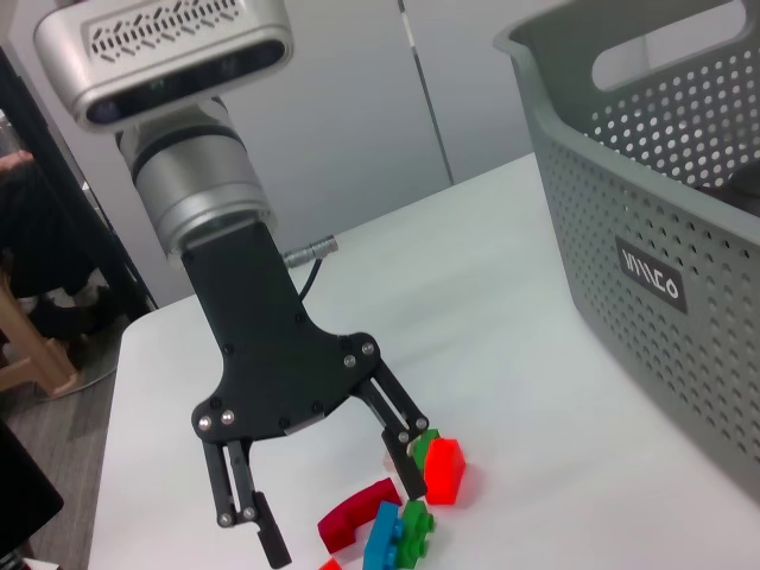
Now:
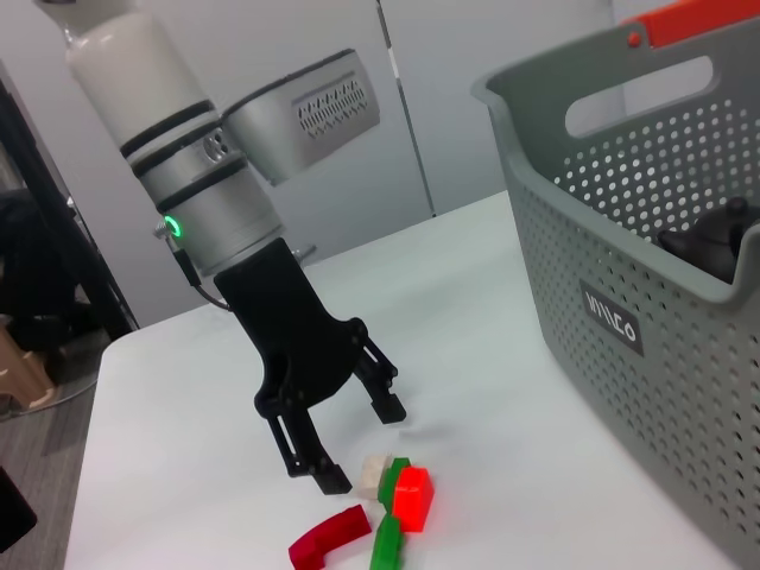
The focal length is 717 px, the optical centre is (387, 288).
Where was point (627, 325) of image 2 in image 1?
[669, 282]
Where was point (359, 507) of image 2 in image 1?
[388, 480]
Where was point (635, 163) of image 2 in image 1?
[666, 116]
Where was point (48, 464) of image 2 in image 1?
[74, 449]
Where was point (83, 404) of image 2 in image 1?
[106, 389]
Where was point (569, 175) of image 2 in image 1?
[597, 130]
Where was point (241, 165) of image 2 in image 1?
moved
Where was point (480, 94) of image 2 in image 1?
[502, 45]
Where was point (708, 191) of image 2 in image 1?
[742, 145]
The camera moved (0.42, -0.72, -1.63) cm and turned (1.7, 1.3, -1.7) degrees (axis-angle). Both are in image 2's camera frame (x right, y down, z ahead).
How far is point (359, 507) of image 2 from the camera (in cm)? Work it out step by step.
In image 1: (388, 480)
Lens distortion: small
Without the rotation = (388, 480) rotated by (-1.7, -1.3, 1.7) degrees = (366, 503)
Shift in x = 366 - 359 = 7 px, too small to triangulate
Estimated depth ≈ 41.3 cm
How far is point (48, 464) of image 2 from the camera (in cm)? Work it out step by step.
In image 1: (74, 449)
Lens distortion: small
Without the rotation = (74, 449) rotated by (-1.7, -1.3, 1.7) degrees = (47, 464)
Shift in x = 47 - 48 = -1 px, too small to triangulate
Estimated depth ≈ 193.4 cm
